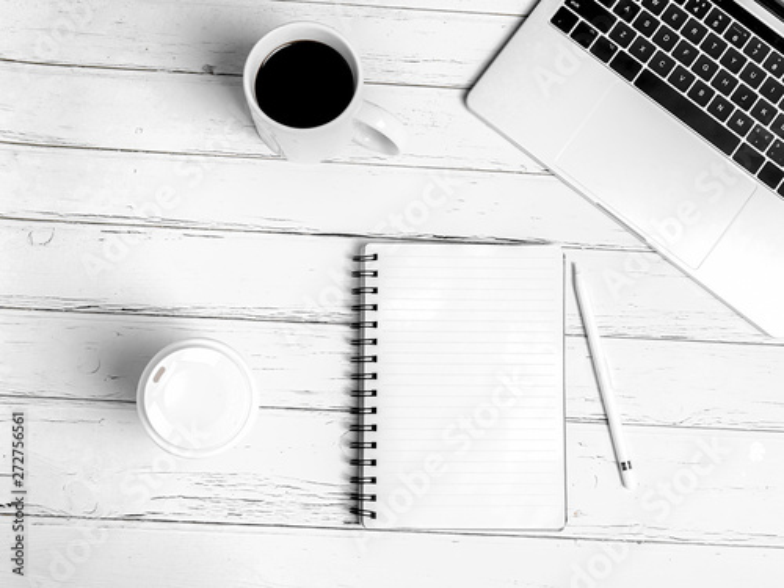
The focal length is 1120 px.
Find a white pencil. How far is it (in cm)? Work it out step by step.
Pixel: (604, 381)
Edges: (573, 264), (631, 488)
Size in the image = sqrt((631 - 573)^2 + (488 - 264)^2) = 231 px
Real size: about 17.7 cm
Depth = focal length * real size / size in the image = 1120 * 17.7 / 231 = 85.8 cm
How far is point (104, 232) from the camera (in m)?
0.861
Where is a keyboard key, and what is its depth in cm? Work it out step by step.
Pixel: (687, 112)
Edges: (638, 76), (734, 148)
Size in the image = sqrt((734 - 638)^2 + (148 - 76)^2) = 120 px
Real size: about 9.0 cm
Depth = focal length * real size / size in the image = 1120 * 9.0 / 120 = 84.0 cm
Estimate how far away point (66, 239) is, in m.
0.860
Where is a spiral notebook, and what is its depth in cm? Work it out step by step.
Pixel: (460, 388)
Edges: (457, 246), (463, 529)
Size in the image = sqrt((463 - 457)^2 + (529 - 246)^2) = 283 px
Real size: about 21.3 cm
Depth = focal length * real size / size in the image = 1120 * 21.3 / 283 = 84.3 cm
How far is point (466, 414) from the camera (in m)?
0.848
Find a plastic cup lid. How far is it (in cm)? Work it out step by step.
Pixel: (196, 397)
Edges: (145, 424), (250, 372)
Size in the image = sqrt((250 - 145)^2 + (424 - 372)^2) = 117 px
Real size: about 8.3 cm
Depth = focal length * real size / size in the image = 1120 * 8.3 / 117 = 79.5 cm
